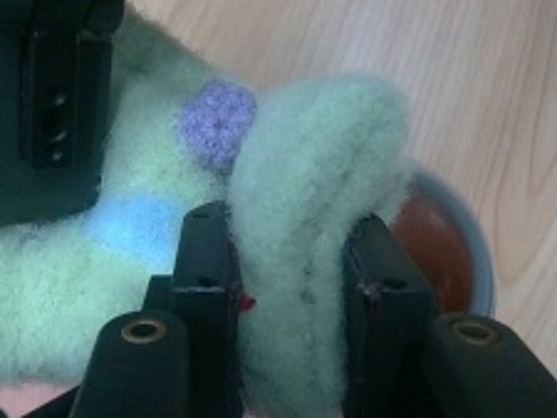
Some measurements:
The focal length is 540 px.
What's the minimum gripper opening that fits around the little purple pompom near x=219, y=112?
1.2 cm.
